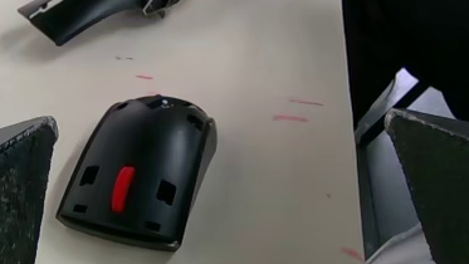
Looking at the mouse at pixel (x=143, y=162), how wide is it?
2.3 in

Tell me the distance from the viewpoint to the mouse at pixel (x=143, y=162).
8.9 in

